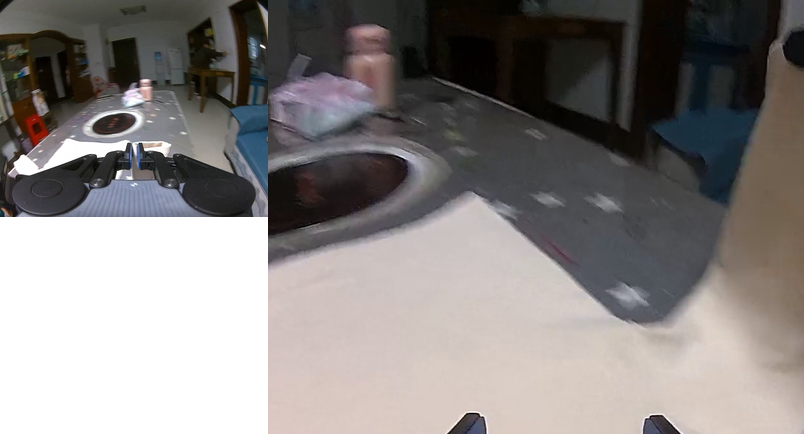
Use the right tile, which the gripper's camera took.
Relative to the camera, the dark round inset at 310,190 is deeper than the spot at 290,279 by 17.6cm.
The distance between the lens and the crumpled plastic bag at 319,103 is 64.1cm.
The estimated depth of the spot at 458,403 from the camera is 20.4cm.
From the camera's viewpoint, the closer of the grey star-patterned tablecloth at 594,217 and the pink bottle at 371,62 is the grey star-patterned tablecloth.
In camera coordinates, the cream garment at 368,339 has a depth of 24.3cm.
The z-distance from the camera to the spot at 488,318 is 26.0cm.
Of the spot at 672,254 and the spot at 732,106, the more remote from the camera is the spot at 732,106.
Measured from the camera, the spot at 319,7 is 404.7cm away.
